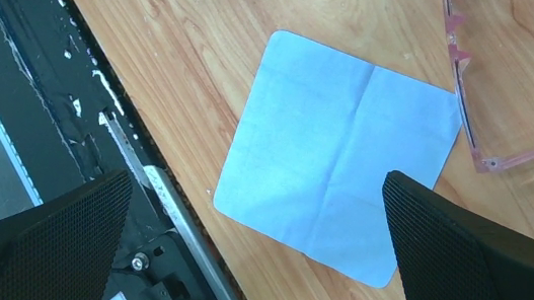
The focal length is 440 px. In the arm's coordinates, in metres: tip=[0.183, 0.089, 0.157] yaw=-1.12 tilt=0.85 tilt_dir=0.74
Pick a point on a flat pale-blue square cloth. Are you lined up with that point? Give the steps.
Flat pale-blue square cloth: at (333, 168)
Where the gripper would land if it went straight down: (332, 140)
Offset right in the image ≈ 0.001 m
Offset up in the image ≈ -0.019 m
Image right, in the arm's axes = (cos(yaw), sin(yaw)) = (cos(-1.12), sin(-1.12)) = (0.436, -0.900)
Image up, in the arm's axes = (-sin(yaw), cos(yaw)) = (0.900, 0.436)
Move = offset right × image right + offset up × image up = 0.001 × (0.436, -0.900) + (-0.019) × (0.900, 0.436) = (-0.017, -0.009) m
New position = tip + move = (0.183, 0.089) + (-0.017, -0.009) = (0.166, 0.080) m
Distance to move = √((-0.017)² + (-0.009)²) = 0.019 m
Lined up (within 0.02 m)? 0.019 < 0.02, so yes
